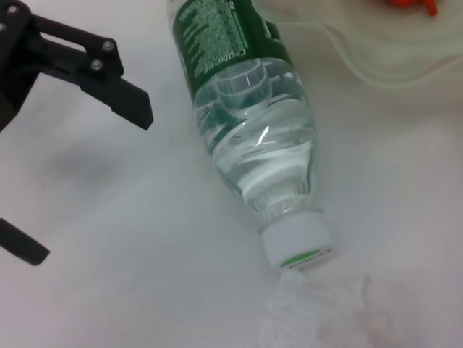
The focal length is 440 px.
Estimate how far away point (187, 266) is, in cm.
23.9
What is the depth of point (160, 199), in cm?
25.7
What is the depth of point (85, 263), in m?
0.25
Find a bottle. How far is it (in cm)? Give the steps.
Position in the image: (246, 123)
Endpoints: (203, 143), (311, 113)
Apparent size = √((311 − 203)² + (143 − 113)²) = 112 px
Actual size ≈ 5.5 cm
Distance from the camera = focal length × actual size / apparent size = 440 × 5.5 / 112 = 21.6 cm
